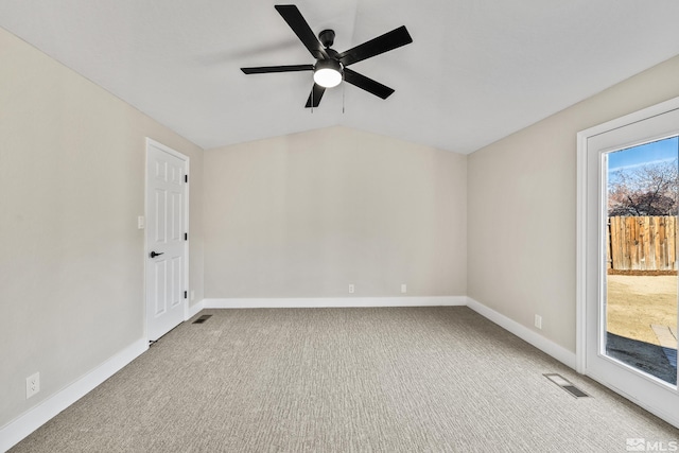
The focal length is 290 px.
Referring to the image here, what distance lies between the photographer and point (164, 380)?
91.6 inches

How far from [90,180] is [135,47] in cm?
105

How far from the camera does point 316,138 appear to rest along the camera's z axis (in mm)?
4301

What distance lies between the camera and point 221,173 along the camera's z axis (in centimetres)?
424

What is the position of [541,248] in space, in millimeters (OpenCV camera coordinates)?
(2034, 224, 2891)

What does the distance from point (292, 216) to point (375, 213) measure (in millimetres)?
1244

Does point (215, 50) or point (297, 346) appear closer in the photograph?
point (215, 50)

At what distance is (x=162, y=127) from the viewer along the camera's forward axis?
10.5ft

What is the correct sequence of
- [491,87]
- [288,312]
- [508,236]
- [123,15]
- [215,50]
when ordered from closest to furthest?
[123,15] → [215,50] → [491,87] → [508,236] → [288,312]

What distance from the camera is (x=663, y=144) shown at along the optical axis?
1.90 metres

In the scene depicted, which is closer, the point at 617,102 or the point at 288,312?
the point at 617,102

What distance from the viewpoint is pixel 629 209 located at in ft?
6.97

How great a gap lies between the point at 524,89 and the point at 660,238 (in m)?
1.46

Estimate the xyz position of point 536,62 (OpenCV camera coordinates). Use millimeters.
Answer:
(1418, -1185, 2070)

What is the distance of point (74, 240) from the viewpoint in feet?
6.75

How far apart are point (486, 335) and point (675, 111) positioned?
247 cm

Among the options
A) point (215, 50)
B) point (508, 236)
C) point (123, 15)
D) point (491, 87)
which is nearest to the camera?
point (123, 15)

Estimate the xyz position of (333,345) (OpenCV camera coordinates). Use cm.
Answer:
(-6, 123, 297)

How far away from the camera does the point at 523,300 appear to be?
124 inches

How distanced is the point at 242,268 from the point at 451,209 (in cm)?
329

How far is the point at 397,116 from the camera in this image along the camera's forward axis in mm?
3539

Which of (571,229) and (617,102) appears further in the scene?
(571,229)

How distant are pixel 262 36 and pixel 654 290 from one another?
3.25 m
